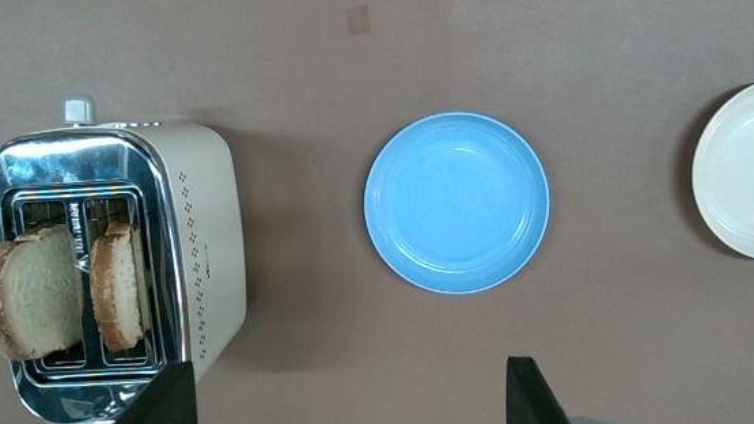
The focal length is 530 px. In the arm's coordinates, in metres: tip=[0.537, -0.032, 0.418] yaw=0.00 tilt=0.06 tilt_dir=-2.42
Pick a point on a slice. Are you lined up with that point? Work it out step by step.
Slice: at (31, 294)
Where the gripper would land: (394, 178)
Error right in the image ≈ -0.277 m
Error up in the image ≈ -0.058 m
Image right, in the arm's axes = (cos(yaw), sin(yaw)) = (cos(0.00), sin(0.00)) = (1.000, 0.000)
Image up, in the arm's axes = (-sin(yaw), cos(yaw)) = (0.000, 1.000)
Move = error right × image right + error up × image up = -0.277 × (1.000, 0.000) + (-0.058) × (0.000, 1.000) = (-0.277, -0.058) m
New position = tip + move = (0.537, -0.032) + (-0.277, -0.058) = (0.260, -0.090) m
Distance to move = √((-0.277)² + (-0.058)²) = 0.283 m
Lined up (within 0.02 m)? 0.283 ≥ 0.02, so no
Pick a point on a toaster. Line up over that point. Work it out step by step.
Toaster: at (160, 177)
Where the gripper would land: (394, 178)
Error right in the image ≈ -0.179 m
Error up in the image ≈ 0.029 m
Image right, in the arm's axes = (cos(yaw), sin(yaw)) = (cos(0.00), sin(0.00)) = (1.000, 0.000)
Image up, in the arm's axes = (-sin(yaw), cos(yaw)) = (0.000, 1.000)
Move = error right × image right + error up × image up = -0.179 × (1.000, 0.000) + 0.029 × (0.000, 1.000) = (-0.179, 0.029) m
New position = tip + move = (0.537, -0.032) + (-0.179, 0.029) = (0.358, -0.003) m
Distance to move = √((-0.179)² + 0.029²) = 0.181 m
Lined up already (within 0.02 m)? 0.181 ≥ 0.02, so no
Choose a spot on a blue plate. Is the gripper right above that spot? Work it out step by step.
Blue plate: at (457, 190)
Where the gripper would land: (394, 178)
Error right in the image ≈ 0.068 m
Error up in the image ≈ -0.015 m
Image right, in the arm's axes = (cos(yaw), sin(yaw)) = (cos(0.00), sin(0.00)) = (1.000, 0.000)
Image up, in the arm's axes = (-sin(yaw), cos(yaw)) = (0.000, 1.000)
Move = error right × image right + error up × image up = 0.068 × (1.000, 0.000) + (-0.015) × (0.000, 1.000) = (0.068, -0.015) m
New position = tip + move = (0.537, -0.032) + (0.068, -0.015) = (0.605, -0.047) m
Distance to move = √(0.068² + (-0.015)²) = 0.070 m
Lined up (within 0.02 m)? 0.070 ≥ 0.02, so no
